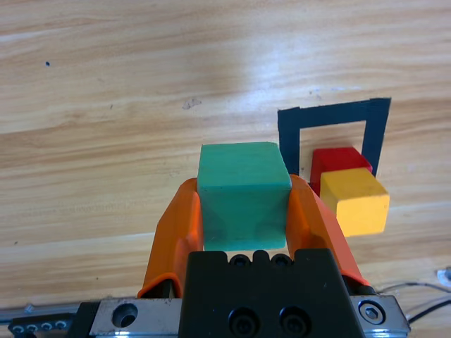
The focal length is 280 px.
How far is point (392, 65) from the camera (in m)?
0.23
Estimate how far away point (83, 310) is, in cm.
7.5
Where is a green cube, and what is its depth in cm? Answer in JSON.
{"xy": [242, 194], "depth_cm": 12.2}
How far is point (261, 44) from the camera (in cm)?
22.3
